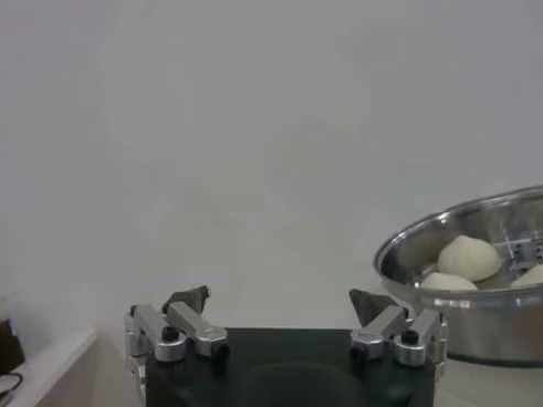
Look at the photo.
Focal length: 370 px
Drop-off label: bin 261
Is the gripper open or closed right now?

It's open

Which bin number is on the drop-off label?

The drop-off label says bin 261.

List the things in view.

A metal pot with holes in it, some white bun-like items inside it, a two-fingered gripper, a pale wall, and a dark object with a cable at the left edge.

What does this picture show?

A wrist camera view of a gripper facing a plain pale wall, with a shiny metal pot holding white dough-like pieces on the right.

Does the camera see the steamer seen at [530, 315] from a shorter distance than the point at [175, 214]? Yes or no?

Yes.

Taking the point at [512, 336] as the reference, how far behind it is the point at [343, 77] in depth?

About 34.5 centimeters.

